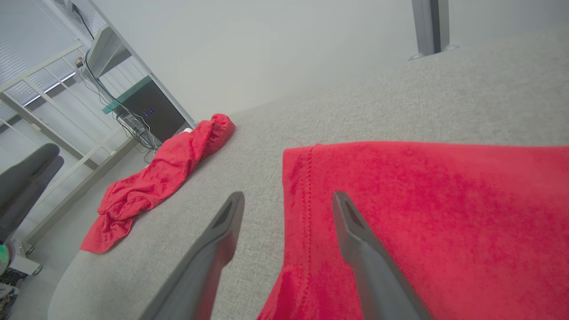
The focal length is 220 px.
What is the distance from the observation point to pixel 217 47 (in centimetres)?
73.8

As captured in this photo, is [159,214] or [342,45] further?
[342,45]

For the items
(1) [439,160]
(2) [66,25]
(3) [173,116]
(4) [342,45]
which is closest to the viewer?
(1) [439,160]

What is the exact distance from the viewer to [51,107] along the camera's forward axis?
1.97 metres

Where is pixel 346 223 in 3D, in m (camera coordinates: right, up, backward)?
(0.023, -0.017, -0.082)

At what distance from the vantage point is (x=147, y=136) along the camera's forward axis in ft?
6.15

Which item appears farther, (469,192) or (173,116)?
(173,116)

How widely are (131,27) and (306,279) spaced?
1096 mm

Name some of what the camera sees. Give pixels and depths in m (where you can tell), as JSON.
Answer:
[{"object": "white band", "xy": [188, 130]}, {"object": "flat rectangle", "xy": [422, 214], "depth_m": 0.089}]

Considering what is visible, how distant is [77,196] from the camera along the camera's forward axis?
2.11 metres

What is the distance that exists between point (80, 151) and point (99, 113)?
0.43m

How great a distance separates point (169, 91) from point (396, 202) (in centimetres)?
115.7

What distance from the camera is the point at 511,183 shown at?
7.9cm

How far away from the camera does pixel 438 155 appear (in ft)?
0.30

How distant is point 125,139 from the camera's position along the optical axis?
2429mm

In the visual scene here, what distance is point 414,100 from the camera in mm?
204

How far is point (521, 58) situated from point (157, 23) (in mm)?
969

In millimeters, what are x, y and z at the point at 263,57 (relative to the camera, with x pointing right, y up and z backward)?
(-67, 388, -707)
